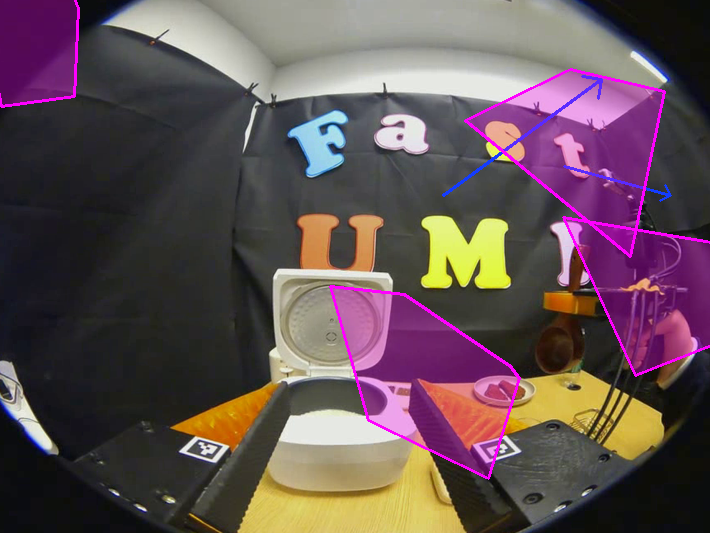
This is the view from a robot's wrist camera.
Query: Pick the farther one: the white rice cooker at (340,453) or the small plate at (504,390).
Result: small plate
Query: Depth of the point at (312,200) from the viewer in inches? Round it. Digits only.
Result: 37
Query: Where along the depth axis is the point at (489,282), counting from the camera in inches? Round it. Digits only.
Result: 33
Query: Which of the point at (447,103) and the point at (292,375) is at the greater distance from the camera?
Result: point at (447,103)
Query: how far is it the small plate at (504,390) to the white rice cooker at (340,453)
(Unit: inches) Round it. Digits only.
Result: 23
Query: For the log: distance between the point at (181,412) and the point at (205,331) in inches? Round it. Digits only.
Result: 14
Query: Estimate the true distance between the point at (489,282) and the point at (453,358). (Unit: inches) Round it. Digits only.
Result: 13
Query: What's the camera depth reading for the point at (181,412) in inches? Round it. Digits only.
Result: 24
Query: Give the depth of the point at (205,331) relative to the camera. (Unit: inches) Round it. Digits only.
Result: 30
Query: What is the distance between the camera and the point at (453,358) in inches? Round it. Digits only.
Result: 32
